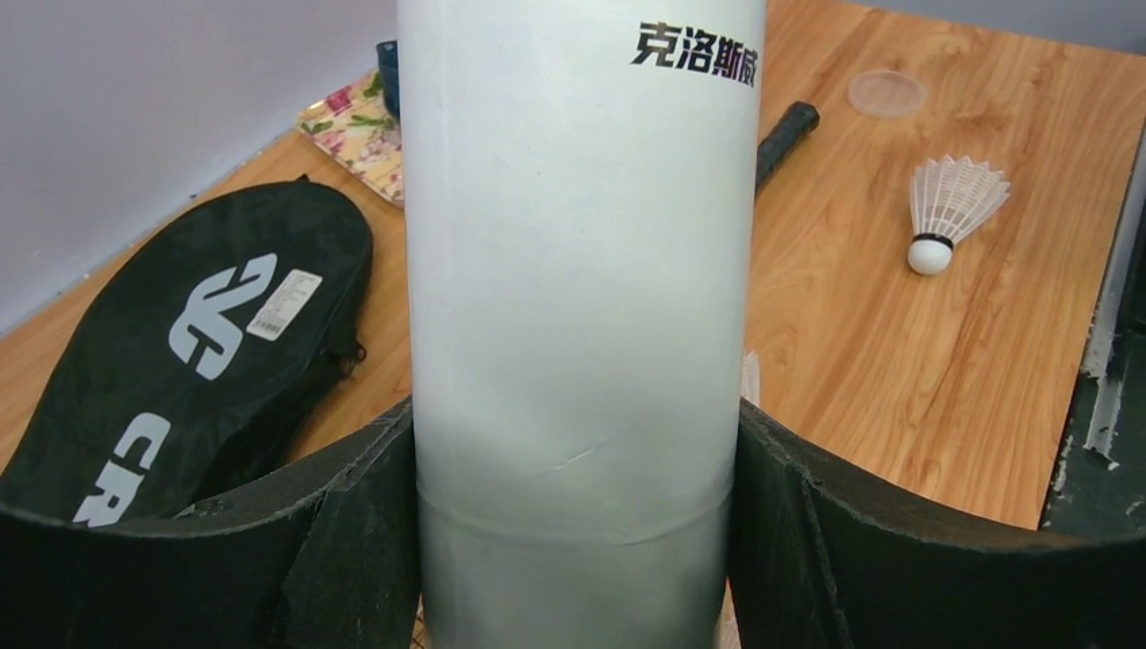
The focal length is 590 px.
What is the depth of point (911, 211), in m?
0.455
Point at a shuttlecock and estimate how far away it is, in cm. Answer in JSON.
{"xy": [961, 192], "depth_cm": 40.1}
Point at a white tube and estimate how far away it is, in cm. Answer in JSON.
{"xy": [583, 145], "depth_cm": 8.0}
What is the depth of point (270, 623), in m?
0.066
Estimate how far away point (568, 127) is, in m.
0.079
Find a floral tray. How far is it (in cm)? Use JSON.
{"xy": [347, 122], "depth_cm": 59.9}
